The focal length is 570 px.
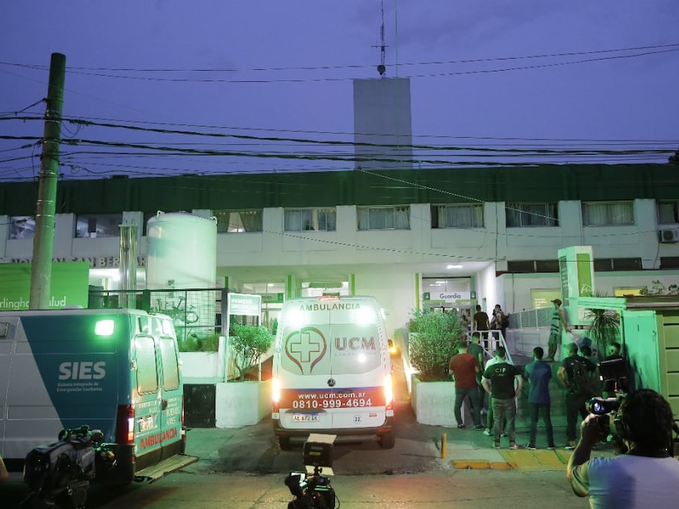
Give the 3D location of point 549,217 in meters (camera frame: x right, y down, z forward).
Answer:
(9.90, -1.74, 26.91)

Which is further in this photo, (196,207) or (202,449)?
(196,207)

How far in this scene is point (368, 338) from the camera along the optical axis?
363 inches

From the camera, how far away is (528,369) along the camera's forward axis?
10.0 metres

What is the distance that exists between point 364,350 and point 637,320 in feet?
16.0

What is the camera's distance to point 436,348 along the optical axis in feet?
42.9

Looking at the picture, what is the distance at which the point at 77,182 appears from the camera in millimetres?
28893

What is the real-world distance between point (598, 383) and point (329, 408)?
4736 millimetres

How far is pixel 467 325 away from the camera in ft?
68.6

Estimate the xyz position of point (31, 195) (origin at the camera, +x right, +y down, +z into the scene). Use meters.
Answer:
(-15.53, -2.99, 29.37)

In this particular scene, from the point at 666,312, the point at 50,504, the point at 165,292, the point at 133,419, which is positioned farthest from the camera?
the point at 165,292

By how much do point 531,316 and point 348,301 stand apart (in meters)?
13.4

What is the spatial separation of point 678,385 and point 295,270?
20659 millimetres

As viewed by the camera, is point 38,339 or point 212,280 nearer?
point 38,339

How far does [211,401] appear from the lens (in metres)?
12.3

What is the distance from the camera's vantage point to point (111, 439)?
646 cm

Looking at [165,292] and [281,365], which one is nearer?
[281,365]

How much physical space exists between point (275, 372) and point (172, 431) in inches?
78.8

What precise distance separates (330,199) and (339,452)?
1855cm

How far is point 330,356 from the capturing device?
9.16 m

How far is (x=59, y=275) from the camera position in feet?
53.4

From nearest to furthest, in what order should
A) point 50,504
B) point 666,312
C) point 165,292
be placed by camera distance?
point 50,504, point 666,312, point 165,292

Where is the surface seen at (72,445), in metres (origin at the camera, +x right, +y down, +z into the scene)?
(-1.77, 1.27, 3.86)
